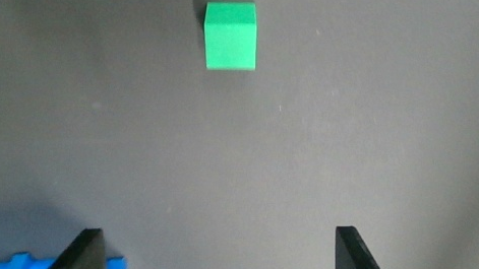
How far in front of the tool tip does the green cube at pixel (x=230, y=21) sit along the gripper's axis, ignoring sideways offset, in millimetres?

Approx. 110 mm

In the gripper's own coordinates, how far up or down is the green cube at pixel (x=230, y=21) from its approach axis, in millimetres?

Up by 109 mm

